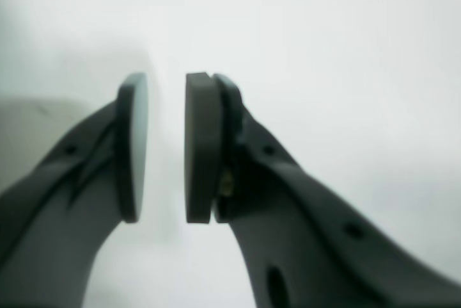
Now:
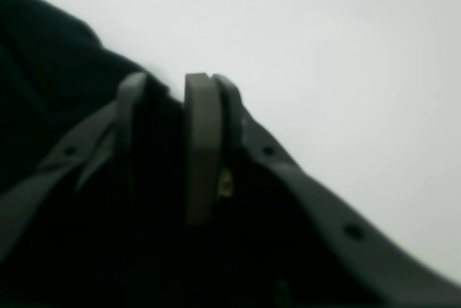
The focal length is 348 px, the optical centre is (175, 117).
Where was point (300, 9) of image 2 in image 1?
out of view
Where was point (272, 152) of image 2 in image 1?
on the gripper
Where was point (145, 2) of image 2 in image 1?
out of view
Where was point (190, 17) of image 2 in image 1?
out of view
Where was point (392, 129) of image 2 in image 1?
out of view
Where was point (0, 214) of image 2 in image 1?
on the gripper
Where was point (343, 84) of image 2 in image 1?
out of view
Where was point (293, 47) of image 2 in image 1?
out of view
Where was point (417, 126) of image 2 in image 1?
out of view
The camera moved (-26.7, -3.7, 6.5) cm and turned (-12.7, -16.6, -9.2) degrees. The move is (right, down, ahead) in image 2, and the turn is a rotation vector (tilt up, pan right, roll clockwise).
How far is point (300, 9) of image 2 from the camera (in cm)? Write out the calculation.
Same point in image 1: out of view, so can't triangulate
Estimated depth ≈ 12.7 cm
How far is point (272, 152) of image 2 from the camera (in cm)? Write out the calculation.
Same point in image 1: it moves with the camera, so can't triangulate
Estimated depth ≈ 8.6 cm
